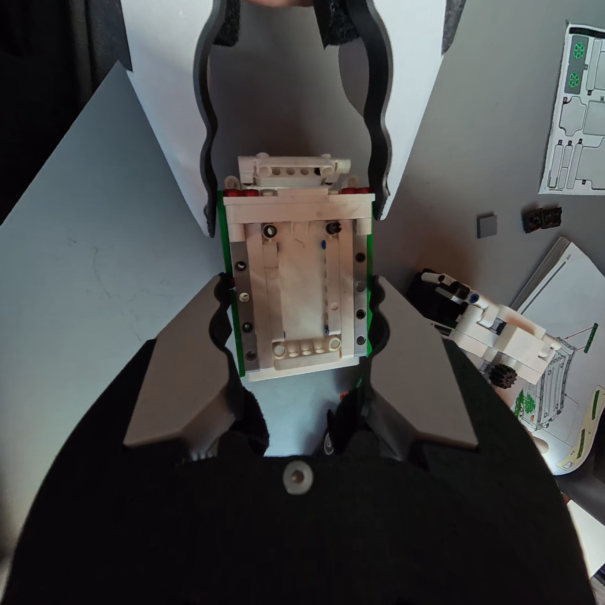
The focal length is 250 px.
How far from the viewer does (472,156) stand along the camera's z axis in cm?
19.7

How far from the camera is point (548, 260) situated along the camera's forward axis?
0.746 ft

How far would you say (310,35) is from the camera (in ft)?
0.526

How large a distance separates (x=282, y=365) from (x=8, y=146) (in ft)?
1.006

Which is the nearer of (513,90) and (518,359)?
(518,359)

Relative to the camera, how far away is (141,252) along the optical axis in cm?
16.8

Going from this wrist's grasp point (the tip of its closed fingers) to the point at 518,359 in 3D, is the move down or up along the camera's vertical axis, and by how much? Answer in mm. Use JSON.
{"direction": "down", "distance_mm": 47}

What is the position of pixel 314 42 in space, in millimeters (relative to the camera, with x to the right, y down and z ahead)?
(8, -166, 161)

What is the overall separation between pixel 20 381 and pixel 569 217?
1.468ft

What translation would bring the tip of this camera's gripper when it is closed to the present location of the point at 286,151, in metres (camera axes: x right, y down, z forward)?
(-0.010, -0.087, 0.020)

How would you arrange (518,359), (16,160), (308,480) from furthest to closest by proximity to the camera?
1. (16,160)
2. (518,359)
3. (308,480)

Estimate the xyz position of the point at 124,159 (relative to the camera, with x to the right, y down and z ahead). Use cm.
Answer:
(-10.9, -8.8, 15.6)

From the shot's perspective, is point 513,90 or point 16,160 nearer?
point 513,90

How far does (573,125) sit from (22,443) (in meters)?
0.482

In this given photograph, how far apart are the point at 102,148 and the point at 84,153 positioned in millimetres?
10

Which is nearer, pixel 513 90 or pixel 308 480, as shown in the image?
pixel 308 480

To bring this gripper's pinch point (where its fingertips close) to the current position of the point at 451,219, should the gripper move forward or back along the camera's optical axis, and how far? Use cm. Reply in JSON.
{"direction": "forward", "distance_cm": 5.3}

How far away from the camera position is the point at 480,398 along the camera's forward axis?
6.9 cm

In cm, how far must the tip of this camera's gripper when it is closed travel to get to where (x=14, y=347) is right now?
19.2

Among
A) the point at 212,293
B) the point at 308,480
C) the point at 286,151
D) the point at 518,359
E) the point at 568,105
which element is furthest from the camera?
the point at 568,105

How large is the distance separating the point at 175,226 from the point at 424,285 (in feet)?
0.587

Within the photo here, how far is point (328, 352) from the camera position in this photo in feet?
0.493

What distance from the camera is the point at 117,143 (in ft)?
0.504

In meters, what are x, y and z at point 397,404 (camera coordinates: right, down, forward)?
(0.025, 0.027, 0.067)

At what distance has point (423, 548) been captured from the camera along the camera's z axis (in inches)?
1.61

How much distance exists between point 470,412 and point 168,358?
88 millimetres

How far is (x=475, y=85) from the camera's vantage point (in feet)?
0.609
